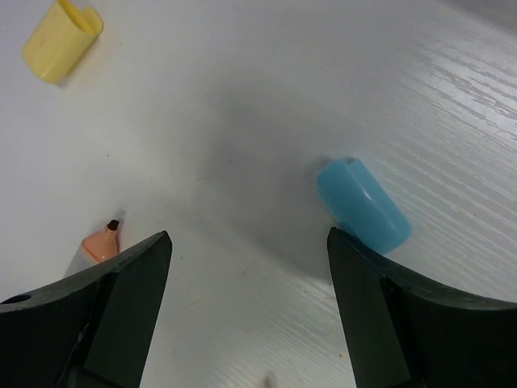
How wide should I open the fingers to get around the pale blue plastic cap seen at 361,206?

~2.4 centimetres

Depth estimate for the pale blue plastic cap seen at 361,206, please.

~13.0 centimetres

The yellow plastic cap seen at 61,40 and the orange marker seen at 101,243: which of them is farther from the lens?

the orange marker

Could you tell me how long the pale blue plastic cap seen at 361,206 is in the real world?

~4.4 centimetres

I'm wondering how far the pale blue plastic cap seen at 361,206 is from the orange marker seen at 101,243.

~15.0 centimetres

